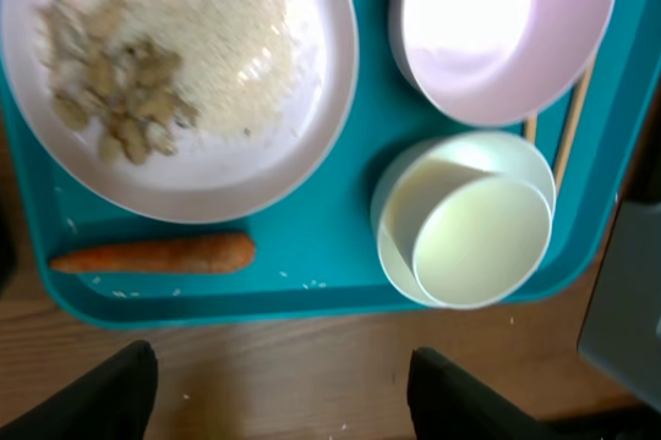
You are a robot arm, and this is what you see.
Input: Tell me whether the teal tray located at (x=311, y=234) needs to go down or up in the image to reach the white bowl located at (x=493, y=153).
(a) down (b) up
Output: b
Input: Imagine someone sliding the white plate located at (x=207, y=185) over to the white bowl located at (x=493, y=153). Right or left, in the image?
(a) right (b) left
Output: a
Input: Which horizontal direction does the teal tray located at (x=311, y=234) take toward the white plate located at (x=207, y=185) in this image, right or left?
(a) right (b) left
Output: b
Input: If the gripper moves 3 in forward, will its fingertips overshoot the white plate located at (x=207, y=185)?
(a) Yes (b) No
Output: b
